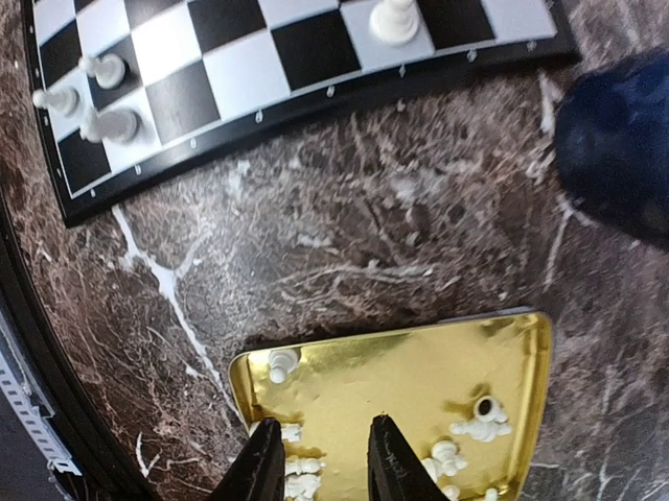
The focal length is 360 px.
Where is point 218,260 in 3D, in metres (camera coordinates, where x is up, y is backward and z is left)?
(-0.005, -0.177, 0.054)

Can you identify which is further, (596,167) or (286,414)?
(286,414)

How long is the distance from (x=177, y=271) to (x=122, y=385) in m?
0.102

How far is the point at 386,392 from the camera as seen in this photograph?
0.188 meters

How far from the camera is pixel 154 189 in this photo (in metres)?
0.169

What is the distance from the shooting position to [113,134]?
0.132m

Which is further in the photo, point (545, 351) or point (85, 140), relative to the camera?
point (545, 351)

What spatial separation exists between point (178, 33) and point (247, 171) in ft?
0.245

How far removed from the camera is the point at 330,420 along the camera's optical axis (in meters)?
0.194

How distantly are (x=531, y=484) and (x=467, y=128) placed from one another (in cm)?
26.8

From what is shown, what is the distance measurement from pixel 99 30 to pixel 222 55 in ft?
0.245

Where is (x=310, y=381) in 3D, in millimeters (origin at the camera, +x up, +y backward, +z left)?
(-72, -188, 8)

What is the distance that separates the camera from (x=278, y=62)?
0.135 meters

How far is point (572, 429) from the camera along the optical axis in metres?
0.194

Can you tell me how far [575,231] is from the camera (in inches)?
6.30

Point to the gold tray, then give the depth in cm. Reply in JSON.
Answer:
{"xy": [397, 365], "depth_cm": 18.3}

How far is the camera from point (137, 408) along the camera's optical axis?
209mm

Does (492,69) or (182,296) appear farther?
(182,296)
